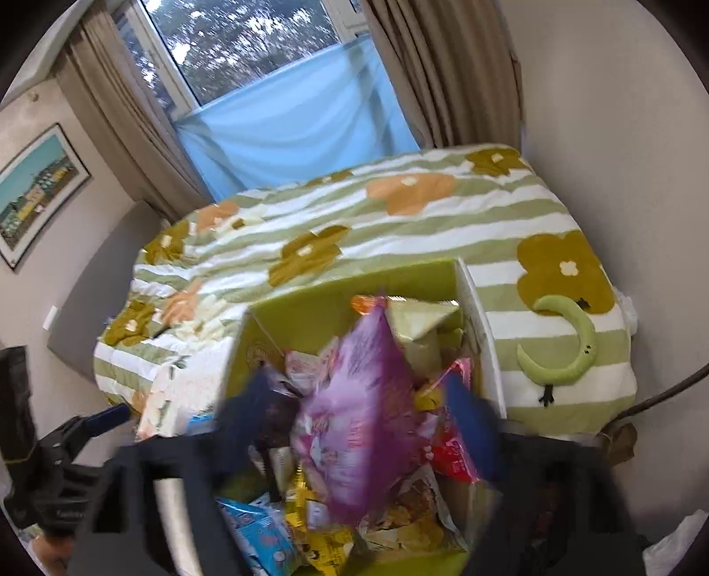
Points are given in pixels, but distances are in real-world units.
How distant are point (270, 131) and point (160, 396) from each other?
55.33 inches

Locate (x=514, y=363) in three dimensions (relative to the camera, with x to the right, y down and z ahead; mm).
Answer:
(313, 121, 456)

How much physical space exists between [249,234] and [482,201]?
0.896 metres

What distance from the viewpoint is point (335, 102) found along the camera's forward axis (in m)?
1.130

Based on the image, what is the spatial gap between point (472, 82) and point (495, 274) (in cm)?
102.5

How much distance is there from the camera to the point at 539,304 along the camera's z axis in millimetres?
491

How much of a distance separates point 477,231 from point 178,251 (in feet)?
4.377

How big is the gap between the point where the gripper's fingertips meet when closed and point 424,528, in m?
0.165

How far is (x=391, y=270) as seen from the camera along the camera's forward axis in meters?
0.274

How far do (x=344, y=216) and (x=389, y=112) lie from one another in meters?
0.777

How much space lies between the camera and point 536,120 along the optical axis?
772mm

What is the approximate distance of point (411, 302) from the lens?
0.890 feet

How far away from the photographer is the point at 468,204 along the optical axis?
0.771m

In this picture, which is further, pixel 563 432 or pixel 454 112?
pixel 454 112

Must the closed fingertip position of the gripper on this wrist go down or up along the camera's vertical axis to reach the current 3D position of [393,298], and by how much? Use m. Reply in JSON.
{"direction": "up", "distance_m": 0.040}

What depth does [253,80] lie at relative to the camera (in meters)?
1.009

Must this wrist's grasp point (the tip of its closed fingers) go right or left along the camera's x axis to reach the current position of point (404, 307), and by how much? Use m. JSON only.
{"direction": "right", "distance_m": 0.049}

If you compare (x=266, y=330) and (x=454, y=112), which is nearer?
(x=266, y=330)

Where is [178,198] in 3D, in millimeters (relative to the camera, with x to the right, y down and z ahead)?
(-1097, -640, 1340)

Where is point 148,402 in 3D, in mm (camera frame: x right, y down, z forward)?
(-484, 236, 468)

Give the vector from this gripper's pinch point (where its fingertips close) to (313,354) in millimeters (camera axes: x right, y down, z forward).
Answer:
(-57, 35, 229)

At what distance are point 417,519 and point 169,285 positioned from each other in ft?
4.393

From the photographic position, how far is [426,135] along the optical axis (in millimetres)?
1098

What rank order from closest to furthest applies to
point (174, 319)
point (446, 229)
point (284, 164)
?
point (446, 229)
point (174, 319)
point (284, 164)

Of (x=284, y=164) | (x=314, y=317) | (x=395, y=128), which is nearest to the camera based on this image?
(x=314, y=317)

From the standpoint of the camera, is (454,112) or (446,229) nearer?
(446,229)

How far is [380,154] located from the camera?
1362 mm
